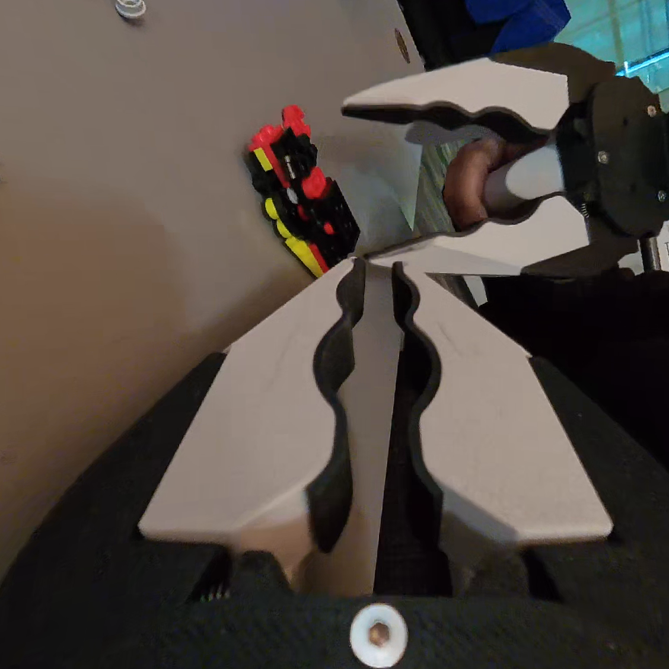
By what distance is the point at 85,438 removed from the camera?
0.342ft

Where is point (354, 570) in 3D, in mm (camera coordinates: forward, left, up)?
(173, -9, -82)

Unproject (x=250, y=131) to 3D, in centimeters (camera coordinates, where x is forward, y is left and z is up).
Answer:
(18.4, 3.1, 7.9)

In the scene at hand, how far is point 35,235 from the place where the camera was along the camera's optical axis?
10.5 centimetres

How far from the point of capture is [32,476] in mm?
95

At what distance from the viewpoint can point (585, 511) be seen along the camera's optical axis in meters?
0.07

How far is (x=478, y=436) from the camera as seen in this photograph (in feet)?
0.25

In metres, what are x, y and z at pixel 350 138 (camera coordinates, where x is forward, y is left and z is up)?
(0.273, -0.011, 0.115)

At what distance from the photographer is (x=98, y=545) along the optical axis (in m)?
0.07

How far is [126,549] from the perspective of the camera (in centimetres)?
6.7

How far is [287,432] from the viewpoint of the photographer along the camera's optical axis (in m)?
0.08

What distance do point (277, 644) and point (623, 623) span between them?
3.9 centimetres

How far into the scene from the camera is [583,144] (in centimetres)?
19.7
